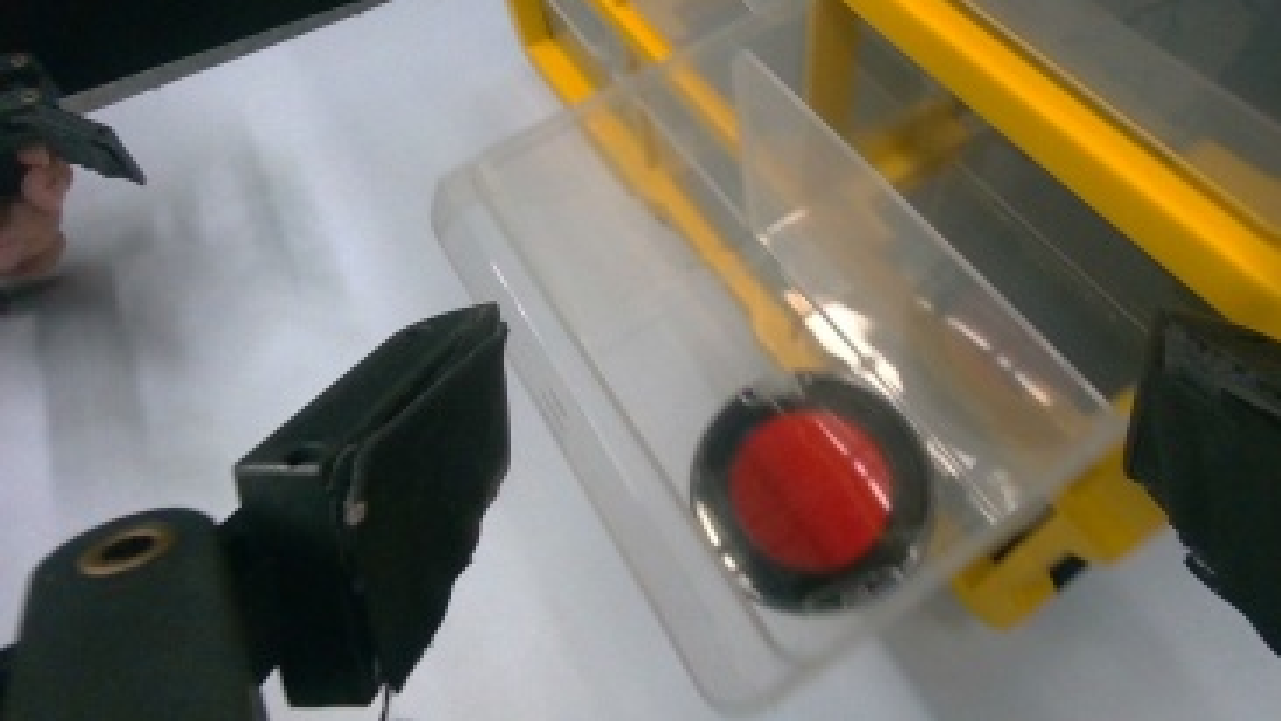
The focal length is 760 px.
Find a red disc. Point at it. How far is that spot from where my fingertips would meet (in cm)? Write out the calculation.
Where the fingertips would meet: pixel (800, 362), depth ≈ 11.2 cm
Red disc: pixel (810, 470), depth ≈ 18.6 cm
Forward = object depth - fingertip depth = 18.6 - 11.2 = 7.4 cm
Right of the fingertips ≈ 0.8 cm
Down from the fingertips ≈ 3.2 cm
Straight-line distance = √(forward² + right² + down²) = √(7.4² + 0.8² + 3.2²) = 8.1 cm
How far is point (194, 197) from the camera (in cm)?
41.4
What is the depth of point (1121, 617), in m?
0.29
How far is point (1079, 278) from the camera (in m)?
0.17
